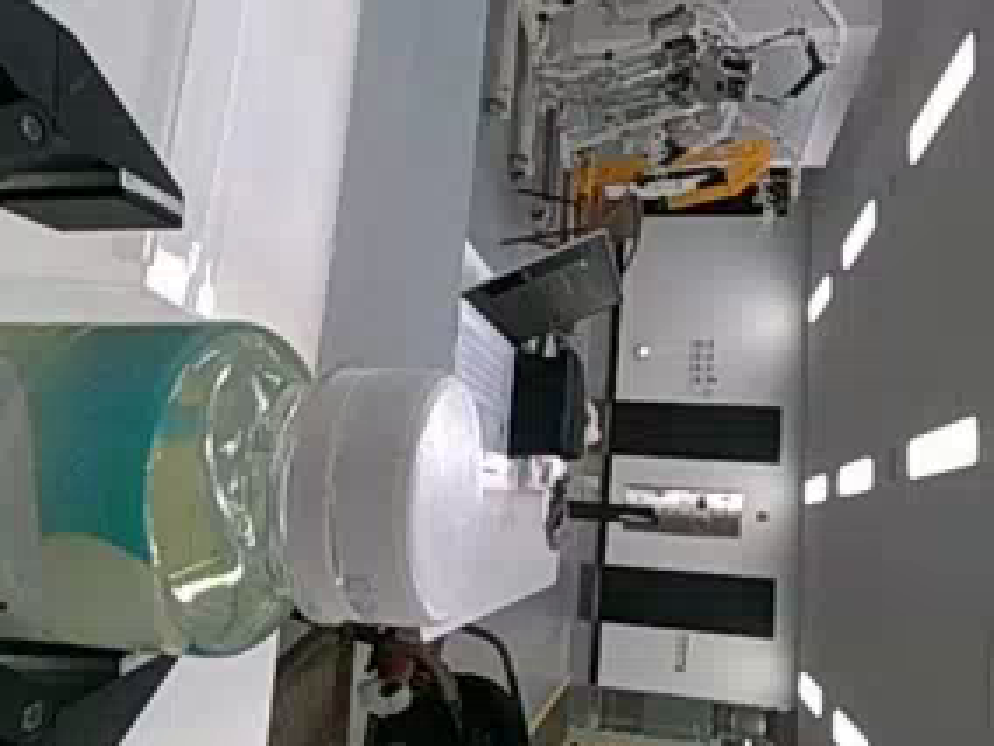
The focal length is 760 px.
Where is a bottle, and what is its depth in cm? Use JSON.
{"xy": [113, 460], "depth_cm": 11.2}
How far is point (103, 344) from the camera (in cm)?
12.2
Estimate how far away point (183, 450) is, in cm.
11.6
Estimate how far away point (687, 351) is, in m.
7.20
